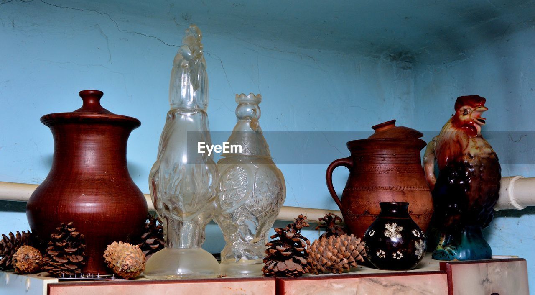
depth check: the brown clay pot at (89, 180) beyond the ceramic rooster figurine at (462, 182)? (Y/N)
N
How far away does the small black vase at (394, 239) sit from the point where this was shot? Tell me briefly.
986 mm.
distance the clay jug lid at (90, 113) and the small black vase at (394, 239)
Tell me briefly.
roughly 437 mm
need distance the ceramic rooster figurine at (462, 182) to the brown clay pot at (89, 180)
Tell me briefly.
Around 552 mm.
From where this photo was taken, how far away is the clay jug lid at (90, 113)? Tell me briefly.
Maybe 945 mm.
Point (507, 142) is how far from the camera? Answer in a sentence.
That's 1239 mm.
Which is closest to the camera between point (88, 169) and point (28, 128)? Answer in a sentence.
That's point (88, 169).
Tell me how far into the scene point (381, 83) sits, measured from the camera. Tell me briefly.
About 1451 mm.
